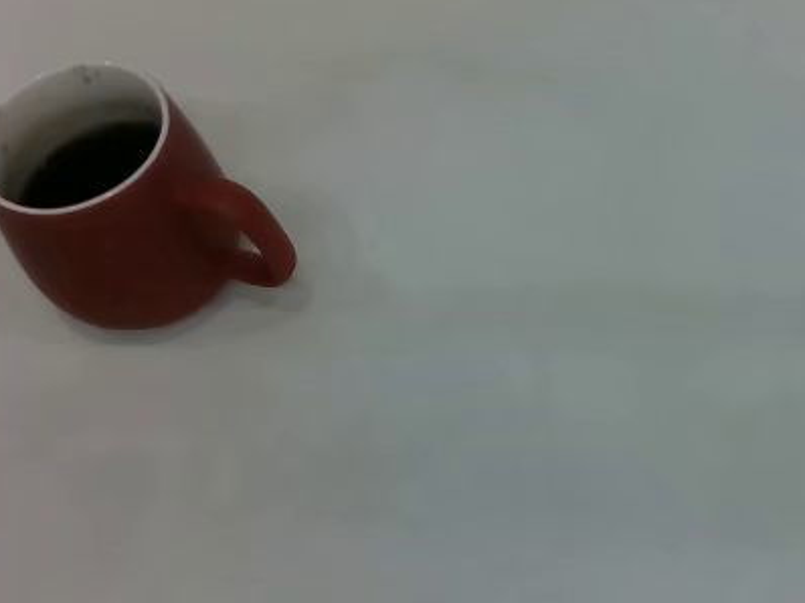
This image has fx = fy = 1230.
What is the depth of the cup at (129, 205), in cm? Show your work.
True size ≈ 9.8 cm
Edge pixels: (35, 286), (204, 141)
Size in pixels = √((204 - 35)² + (286 - 141)²) = 223 px
Depth = focal length · true size / size in pixels = 1230 · 9.8 / 223 = 54.1 cm
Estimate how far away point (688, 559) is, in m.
0.51
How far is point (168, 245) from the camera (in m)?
0.53
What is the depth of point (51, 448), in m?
0.54
